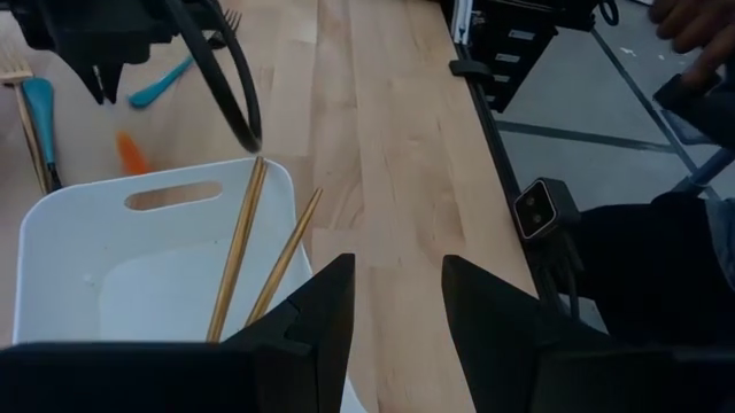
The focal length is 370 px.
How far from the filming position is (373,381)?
260 mm

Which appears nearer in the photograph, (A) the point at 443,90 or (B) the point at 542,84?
(A) the point at 443,90

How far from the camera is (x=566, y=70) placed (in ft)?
7.655

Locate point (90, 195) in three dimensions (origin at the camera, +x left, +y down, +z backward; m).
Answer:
(0.158, -0.008, -0.208)

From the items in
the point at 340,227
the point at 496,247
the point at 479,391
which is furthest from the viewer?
the point at 496,247

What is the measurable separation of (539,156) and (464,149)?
1558 millimetres

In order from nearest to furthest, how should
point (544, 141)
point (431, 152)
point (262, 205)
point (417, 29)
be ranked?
point (262, 205)
point (431, 152)
point (417, 29)
point (544, 141)

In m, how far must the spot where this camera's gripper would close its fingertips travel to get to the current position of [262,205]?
0.180

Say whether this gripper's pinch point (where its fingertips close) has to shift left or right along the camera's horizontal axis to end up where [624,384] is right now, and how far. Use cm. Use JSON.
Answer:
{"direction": "right", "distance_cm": 1.9}

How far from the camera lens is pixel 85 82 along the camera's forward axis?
27.8 cm

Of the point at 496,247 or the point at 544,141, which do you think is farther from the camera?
the point at 544,141

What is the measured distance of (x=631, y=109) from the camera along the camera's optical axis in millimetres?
2250

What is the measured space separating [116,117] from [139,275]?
0.542 ft

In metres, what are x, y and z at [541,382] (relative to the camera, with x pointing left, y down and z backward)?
(-0.027, 0.027, -0.057)

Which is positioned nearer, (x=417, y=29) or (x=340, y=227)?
(x=340, y=227)

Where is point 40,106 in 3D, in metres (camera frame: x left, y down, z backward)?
(0.286, -0.091, -0.320)

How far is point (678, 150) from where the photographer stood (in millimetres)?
2116

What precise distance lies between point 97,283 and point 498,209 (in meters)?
0.343

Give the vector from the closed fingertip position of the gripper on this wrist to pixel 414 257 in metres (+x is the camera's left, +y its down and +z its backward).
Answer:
(-0.028, 0.022, -0.213)

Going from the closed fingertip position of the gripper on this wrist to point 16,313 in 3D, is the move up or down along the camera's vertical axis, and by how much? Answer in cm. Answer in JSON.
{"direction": "down", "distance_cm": 2.7}

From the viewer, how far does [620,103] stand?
225.6 cm

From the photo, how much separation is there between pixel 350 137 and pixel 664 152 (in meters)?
2.398

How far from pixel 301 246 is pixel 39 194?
21.4 cm

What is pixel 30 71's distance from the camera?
33.9 cm

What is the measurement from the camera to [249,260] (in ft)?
0.933

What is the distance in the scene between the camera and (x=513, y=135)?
1829mm

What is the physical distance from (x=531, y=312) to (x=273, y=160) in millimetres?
310
